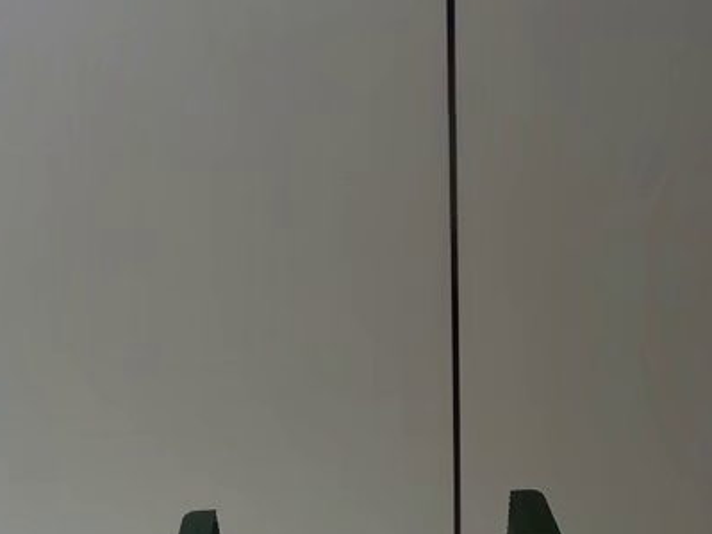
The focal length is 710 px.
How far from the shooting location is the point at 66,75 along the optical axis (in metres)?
0.406

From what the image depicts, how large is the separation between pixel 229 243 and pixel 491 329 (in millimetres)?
166

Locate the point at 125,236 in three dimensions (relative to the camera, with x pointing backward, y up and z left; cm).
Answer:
(-43.0, 1.8, 14.1)

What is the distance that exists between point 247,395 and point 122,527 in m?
0.149

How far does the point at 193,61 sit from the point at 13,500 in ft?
1.116

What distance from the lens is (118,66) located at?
1.318 ft

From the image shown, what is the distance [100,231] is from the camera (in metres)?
0.431

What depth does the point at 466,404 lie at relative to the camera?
43.9 centimetres

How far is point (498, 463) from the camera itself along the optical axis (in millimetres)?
448

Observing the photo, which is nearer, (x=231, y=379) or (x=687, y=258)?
(x=687, y=258)

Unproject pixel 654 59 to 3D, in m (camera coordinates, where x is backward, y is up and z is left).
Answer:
(-0.371, 0.107, -0.154)

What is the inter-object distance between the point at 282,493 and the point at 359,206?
0.206 metres

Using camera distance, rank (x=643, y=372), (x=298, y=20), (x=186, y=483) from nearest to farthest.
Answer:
(x=298, y=20) → (x=643, y=372) → (x=186, y=483)

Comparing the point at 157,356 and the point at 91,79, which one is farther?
the point at 157,356

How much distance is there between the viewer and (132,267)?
435 mm

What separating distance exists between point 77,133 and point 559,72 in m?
0.274

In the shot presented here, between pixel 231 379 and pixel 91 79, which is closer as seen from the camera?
pixel 91 79

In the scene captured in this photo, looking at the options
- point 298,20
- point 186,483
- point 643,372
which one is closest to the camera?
point 298,20

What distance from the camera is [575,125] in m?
0.385

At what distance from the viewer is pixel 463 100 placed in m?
0.388

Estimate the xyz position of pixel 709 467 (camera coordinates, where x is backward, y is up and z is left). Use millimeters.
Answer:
(-432, -125, -221)

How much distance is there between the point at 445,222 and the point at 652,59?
0.136 metres

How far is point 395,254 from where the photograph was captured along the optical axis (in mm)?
416
